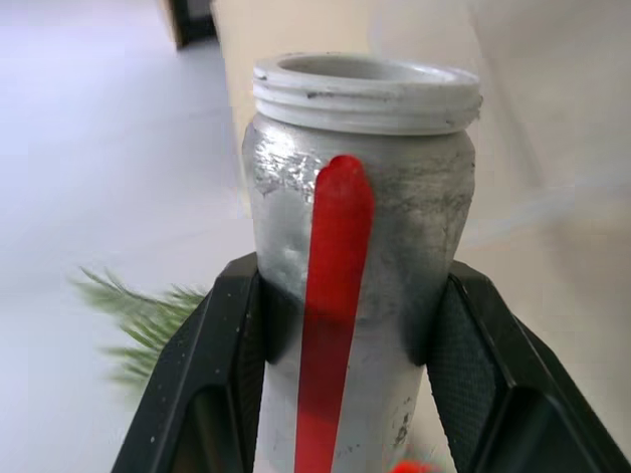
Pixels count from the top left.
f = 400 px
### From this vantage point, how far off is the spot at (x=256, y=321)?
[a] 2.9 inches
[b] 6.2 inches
a

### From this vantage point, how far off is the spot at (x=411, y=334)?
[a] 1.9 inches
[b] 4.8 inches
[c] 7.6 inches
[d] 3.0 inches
d

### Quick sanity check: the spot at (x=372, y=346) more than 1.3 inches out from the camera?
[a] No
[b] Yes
b

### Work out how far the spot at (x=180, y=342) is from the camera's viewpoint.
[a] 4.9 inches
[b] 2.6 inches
b

